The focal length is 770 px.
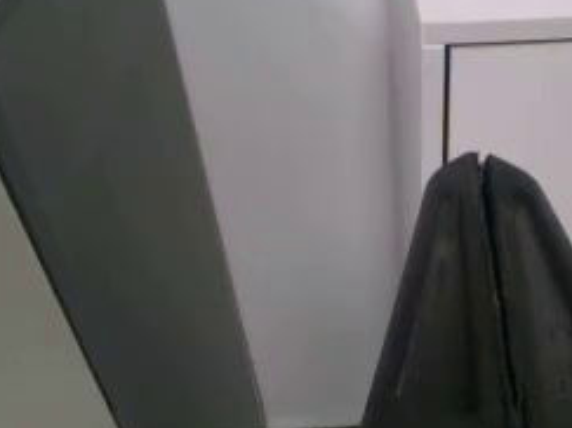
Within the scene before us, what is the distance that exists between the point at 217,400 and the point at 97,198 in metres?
0.34

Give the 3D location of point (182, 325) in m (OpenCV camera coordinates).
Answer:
(-0.083, 0.094, 0.669)

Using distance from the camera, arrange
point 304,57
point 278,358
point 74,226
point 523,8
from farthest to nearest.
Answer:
point 278,358 > point 304,57 > point 74,226 > point 523,8

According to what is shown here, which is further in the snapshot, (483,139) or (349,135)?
(349,135)

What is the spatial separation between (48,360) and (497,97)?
1.013ft

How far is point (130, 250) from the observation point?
1.799 feet

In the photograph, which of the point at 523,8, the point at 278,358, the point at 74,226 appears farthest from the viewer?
the point at 278,358

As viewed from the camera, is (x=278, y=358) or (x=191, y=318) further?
(x=278, y=358)

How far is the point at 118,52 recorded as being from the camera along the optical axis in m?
0.54

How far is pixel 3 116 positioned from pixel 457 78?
8.31 inches

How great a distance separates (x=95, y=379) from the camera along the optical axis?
19.49 inches

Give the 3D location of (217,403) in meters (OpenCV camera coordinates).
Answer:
(-0.063, 0.185, 0.772)

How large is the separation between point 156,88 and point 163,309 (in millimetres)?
171

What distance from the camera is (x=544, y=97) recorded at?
34.5cm

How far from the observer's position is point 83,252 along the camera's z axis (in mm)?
466

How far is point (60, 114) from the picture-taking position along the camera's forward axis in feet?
1.46

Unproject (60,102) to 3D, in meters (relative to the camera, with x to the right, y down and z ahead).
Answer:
(-0.120, -0.061, 0.444)

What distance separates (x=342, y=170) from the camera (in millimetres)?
747

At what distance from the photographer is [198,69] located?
68.9 centimetres

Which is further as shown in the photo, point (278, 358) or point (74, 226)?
point (278, 358)

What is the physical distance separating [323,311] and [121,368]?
0.38 m

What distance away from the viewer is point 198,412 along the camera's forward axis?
2.311 ft

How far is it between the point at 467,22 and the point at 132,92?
304 millimetres
